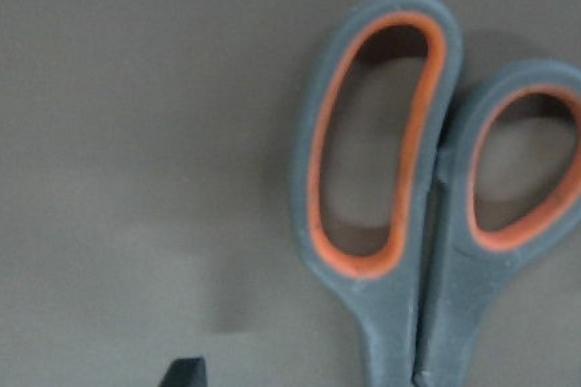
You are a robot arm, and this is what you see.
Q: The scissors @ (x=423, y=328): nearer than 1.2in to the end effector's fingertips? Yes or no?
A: yes
